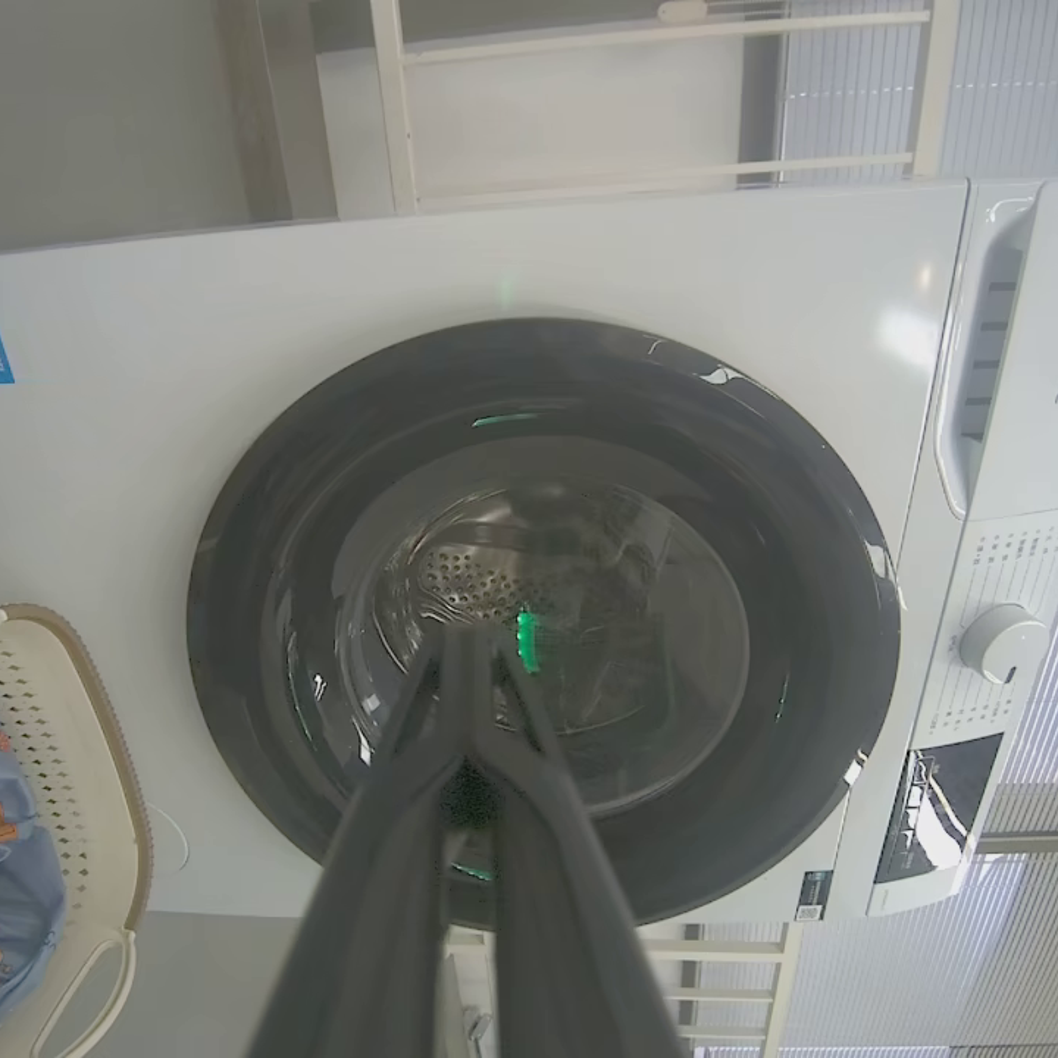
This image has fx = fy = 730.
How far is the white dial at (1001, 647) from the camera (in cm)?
46.8
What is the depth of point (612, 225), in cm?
37.9
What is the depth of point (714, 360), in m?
0.392
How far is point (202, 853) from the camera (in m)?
0.627
